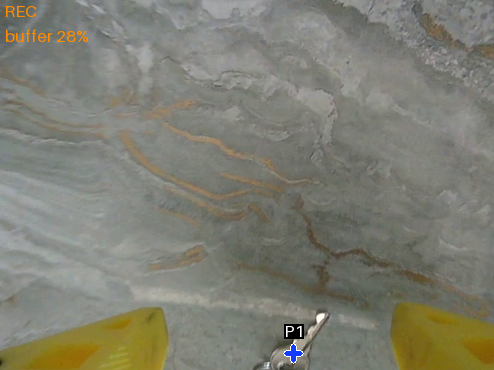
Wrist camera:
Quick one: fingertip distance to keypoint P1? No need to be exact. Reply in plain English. 4 cm, roughly.
